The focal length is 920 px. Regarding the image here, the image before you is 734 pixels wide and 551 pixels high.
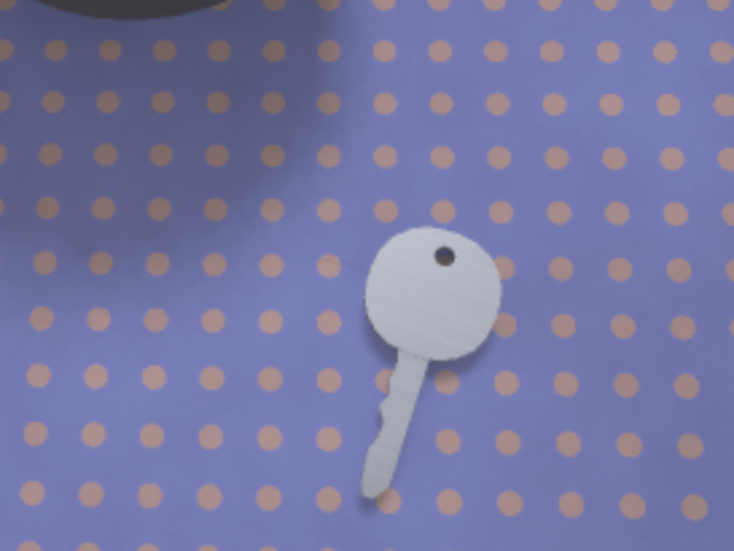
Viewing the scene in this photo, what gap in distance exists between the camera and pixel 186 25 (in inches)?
7.51

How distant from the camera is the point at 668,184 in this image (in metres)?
0.196

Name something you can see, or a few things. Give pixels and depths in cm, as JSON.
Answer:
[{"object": "key", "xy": [423, 326], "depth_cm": 18.0}]

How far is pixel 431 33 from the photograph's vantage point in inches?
7.74

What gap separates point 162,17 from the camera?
190mm

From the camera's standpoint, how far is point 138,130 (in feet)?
0.606

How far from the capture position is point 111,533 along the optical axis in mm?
168

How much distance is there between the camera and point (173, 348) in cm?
17.7
